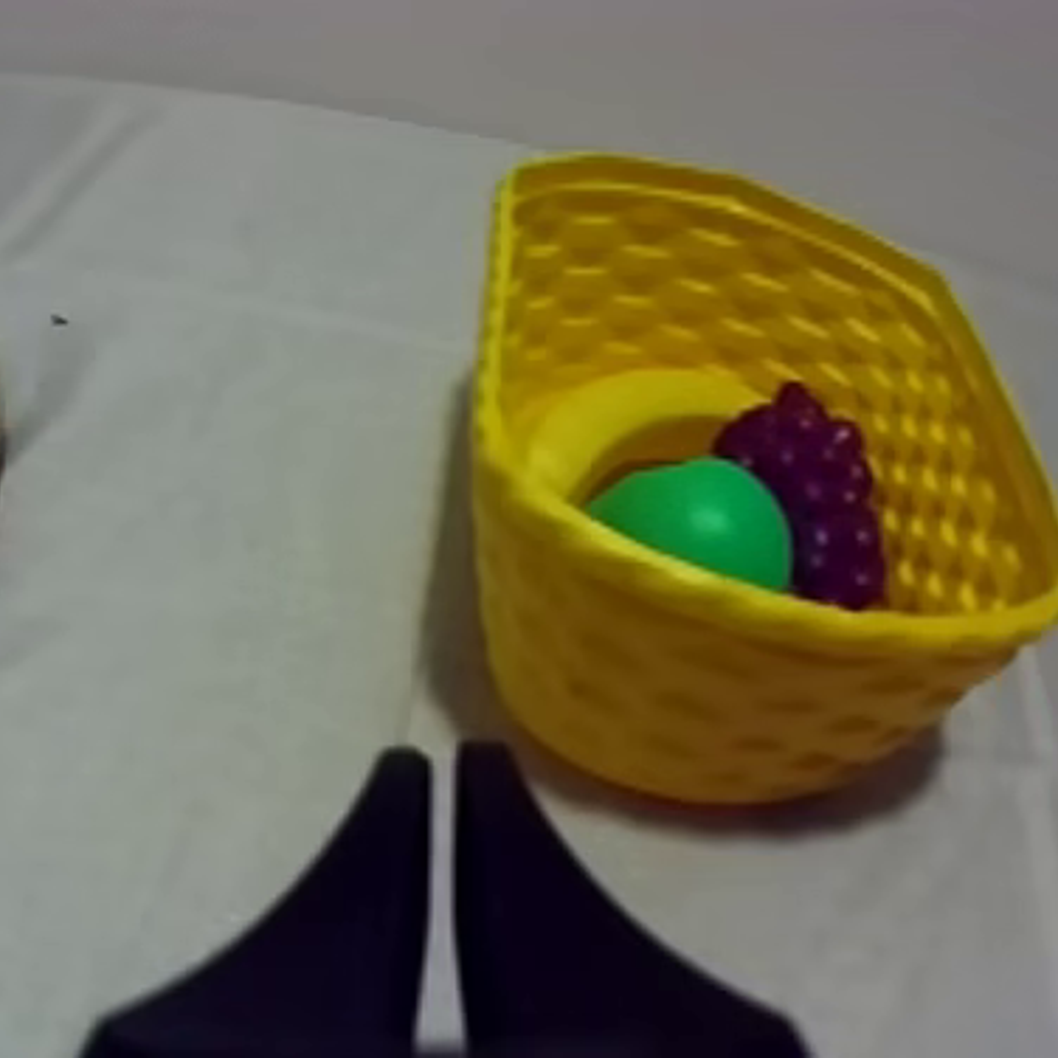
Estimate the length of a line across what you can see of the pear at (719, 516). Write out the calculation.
True size ≈ 5.8 cm
Endpoints: (622, 478), (792, 546)
Size in the image = √((792 − 622)² + (546 − 478)²) = 183 px
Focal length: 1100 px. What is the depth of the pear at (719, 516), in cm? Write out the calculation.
Distance from the camera = focal length × true size / size in the image = 1100 × 5.8 / 183 = 34.9 cm
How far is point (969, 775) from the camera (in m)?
0.343
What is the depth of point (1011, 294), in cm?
61.3
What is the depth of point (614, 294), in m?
0.414
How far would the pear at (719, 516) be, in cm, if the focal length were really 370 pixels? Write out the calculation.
Distance from the camera = focal length × true size / size in the image = 370 × 5.8 / 183 = 11.7 cm
